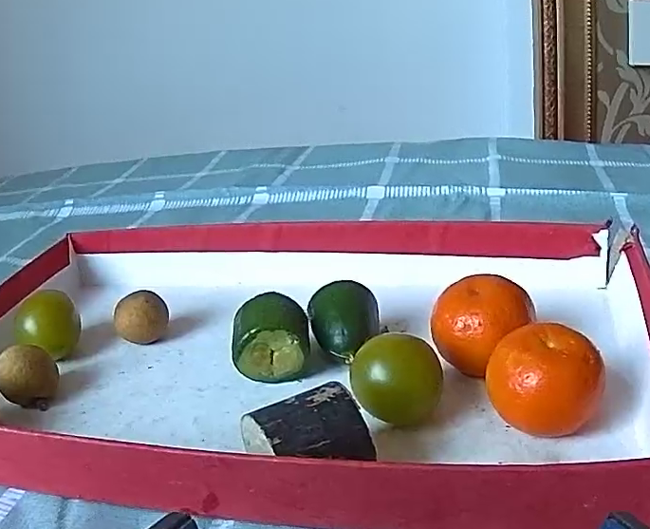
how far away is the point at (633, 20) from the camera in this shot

Its depth is about 82.2 cm.

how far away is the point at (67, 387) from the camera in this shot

Its depth is about 31.6 cm.

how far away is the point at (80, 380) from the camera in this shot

Its depth is about 31.9 cm.

